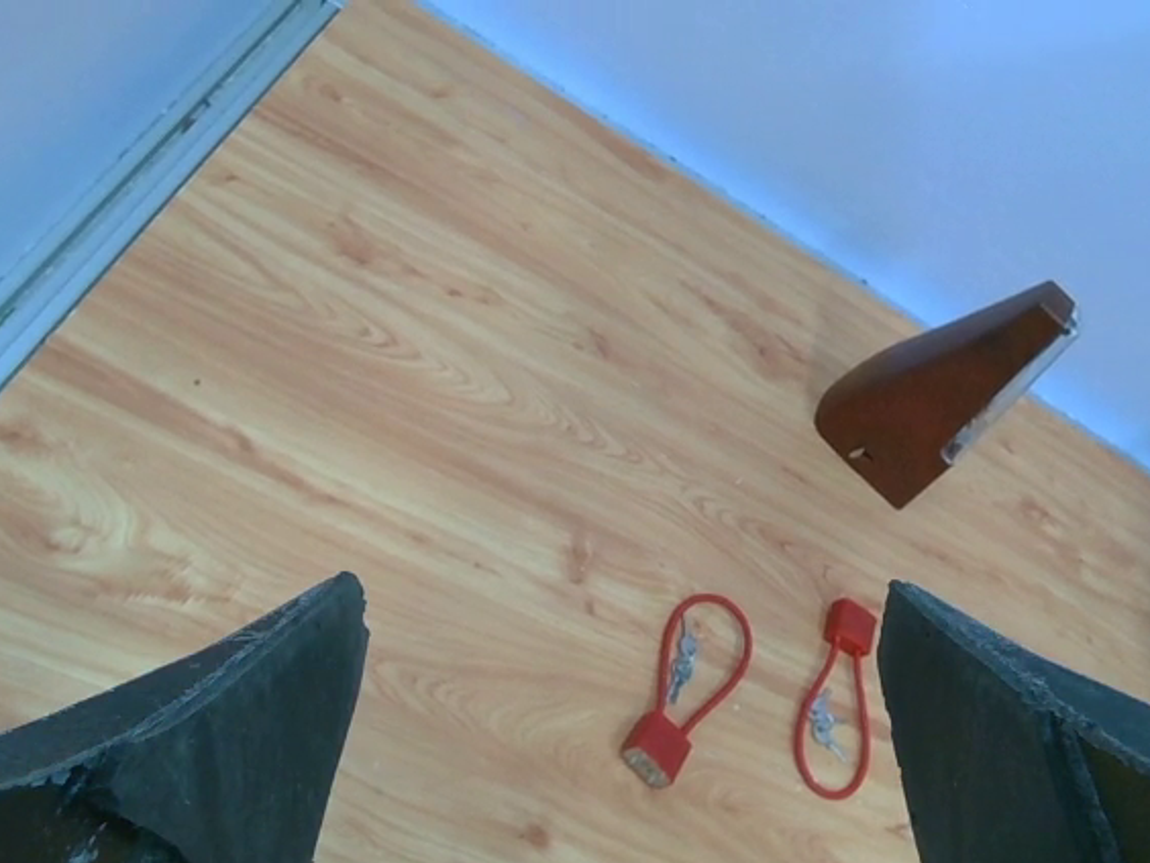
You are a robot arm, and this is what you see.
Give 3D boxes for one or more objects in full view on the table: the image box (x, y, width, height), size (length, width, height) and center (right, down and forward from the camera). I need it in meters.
red cable lock: [622, 594, 130, 194], [0.099, 0.051, 0.021], [0.055, 0.166, 0.525] m

